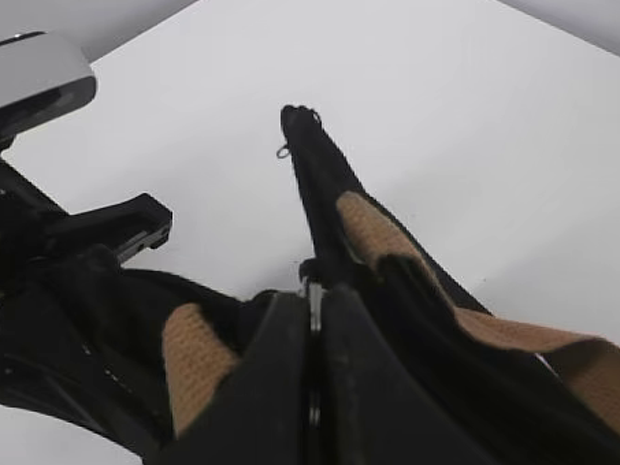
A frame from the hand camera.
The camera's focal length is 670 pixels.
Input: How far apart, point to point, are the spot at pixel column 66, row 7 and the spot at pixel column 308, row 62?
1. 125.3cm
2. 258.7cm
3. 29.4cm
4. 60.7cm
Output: 3
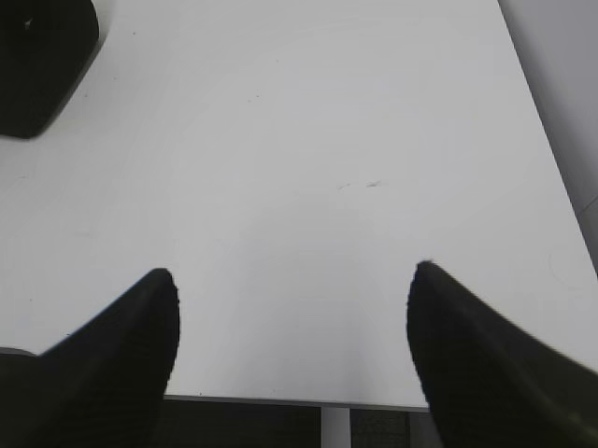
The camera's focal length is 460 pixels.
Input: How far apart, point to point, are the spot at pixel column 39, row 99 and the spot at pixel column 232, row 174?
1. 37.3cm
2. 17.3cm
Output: 2
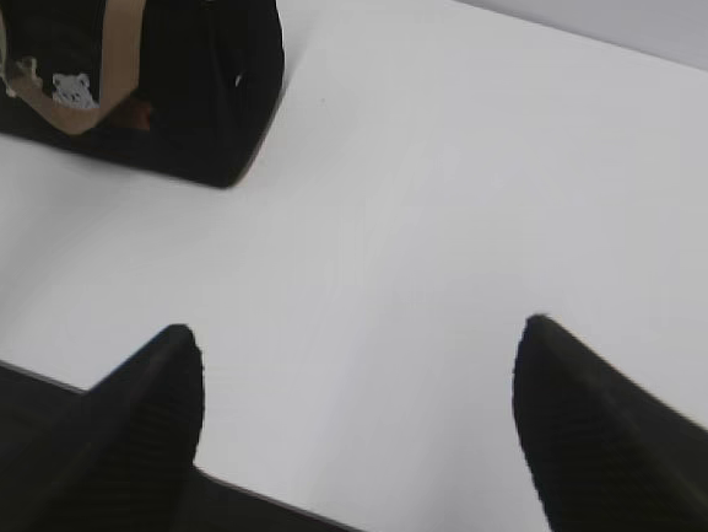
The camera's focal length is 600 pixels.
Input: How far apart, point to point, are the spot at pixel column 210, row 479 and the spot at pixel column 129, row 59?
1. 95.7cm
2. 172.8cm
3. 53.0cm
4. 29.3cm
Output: 4
